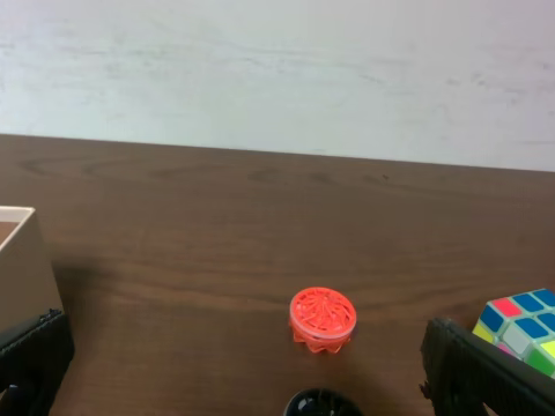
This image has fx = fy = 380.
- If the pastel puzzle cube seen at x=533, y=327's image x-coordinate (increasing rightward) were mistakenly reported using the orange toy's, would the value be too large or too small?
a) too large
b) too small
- b)
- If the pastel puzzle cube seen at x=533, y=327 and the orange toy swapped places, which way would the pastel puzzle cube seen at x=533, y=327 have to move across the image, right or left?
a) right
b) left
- b)
